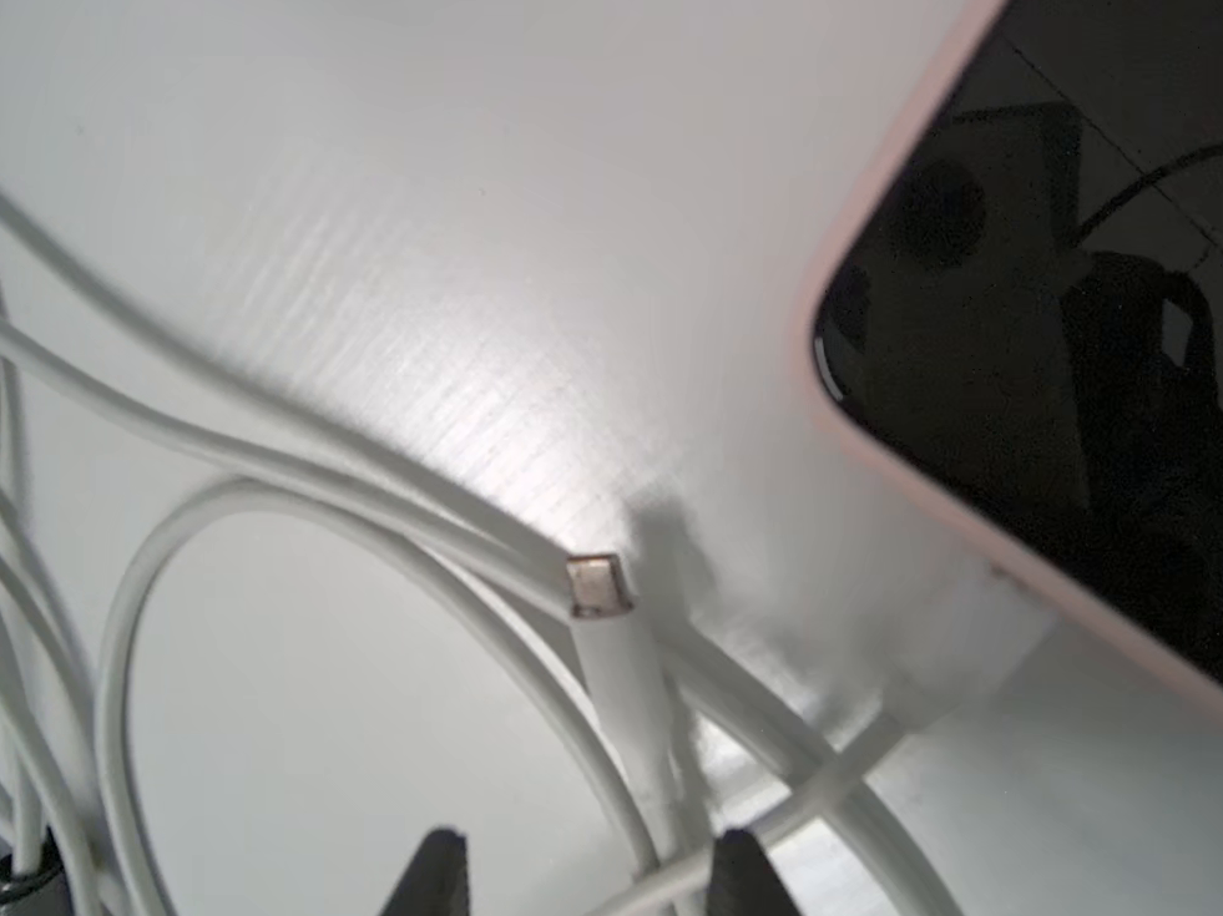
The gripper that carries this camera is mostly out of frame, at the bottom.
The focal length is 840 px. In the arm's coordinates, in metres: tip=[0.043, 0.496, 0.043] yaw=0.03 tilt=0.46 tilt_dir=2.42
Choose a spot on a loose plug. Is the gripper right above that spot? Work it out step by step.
Loose plug: at (595, 587)
Spot straight below the gripper: (653, 745)
Offset right in the picture ≈ -0.008 m
Offset up in the picture ≈ 0.021 m
Picture right, in the arm's axes = (cos(yaw), sin(yaw)) = (cos(0.03), sin(0.03)) = (1.000, 0.030)
Picture up, in the arm's axes = (-sin(yaw), cos(yaw)) = (-0.030, 1.000)
Move = offset right × picture right + offset up × picture up = -0.008 × (1.000, 0.030) + 0.021 × (-0.030, 1.000) = (-0.009, 0.021) m
New position = tip + move = (0.043, 0.496) + (-0.009, 0.021) = (0.034, 0.517) m
Length of the move = √((-0.009)² + 0.021²) = 0.023 m
Lined up (within 0.02 m)? 0.023 ≥ 0.02, so no
